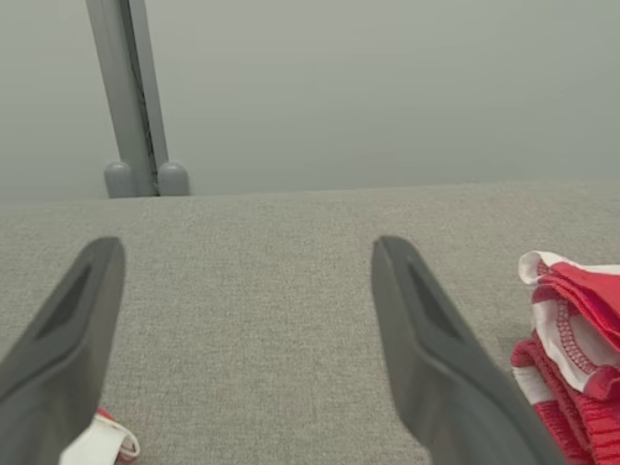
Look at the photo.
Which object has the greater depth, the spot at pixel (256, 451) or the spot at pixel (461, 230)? The spot at pixel (461, 230) is the farther one.
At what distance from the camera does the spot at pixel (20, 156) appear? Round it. Maybe 79 centimeters.
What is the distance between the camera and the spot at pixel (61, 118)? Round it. The spot at pixel (61, 118) sits about 76 centimeters away.
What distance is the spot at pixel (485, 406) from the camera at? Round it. 8 centimeters or so.
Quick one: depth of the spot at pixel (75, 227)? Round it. It's about 45 centimeters away.
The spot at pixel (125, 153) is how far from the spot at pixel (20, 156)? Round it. They're about 14 centimeters apart.
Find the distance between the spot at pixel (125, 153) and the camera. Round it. About 80 centimeters from the camera.
